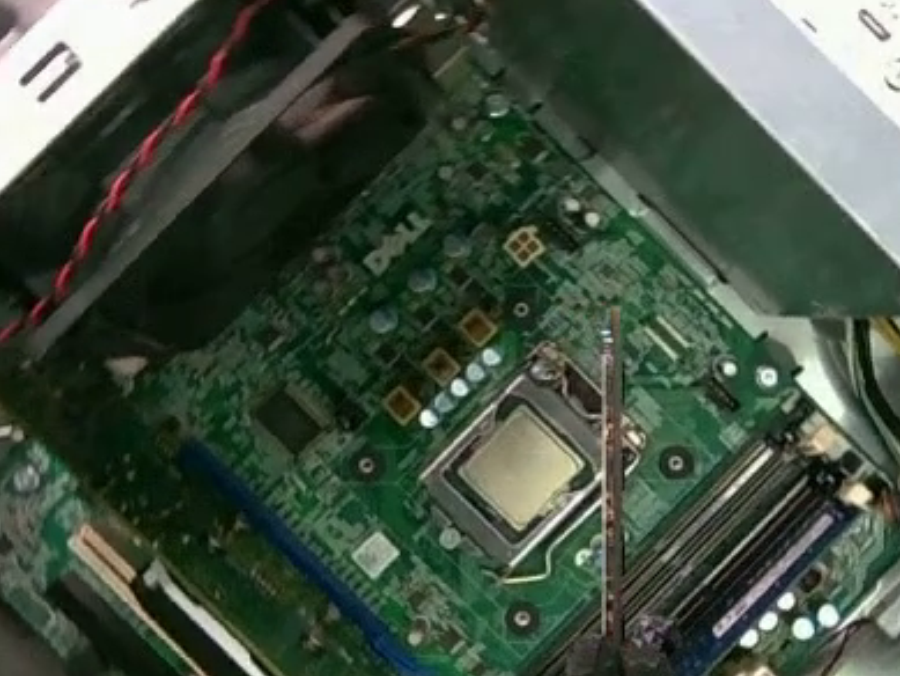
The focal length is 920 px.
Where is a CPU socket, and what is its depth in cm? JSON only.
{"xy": [514, 480], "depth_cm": 31.1}
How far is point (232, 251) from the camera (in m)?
0.226
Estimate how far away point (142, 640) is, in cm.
31.1
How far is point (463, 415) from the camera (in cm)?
31.6
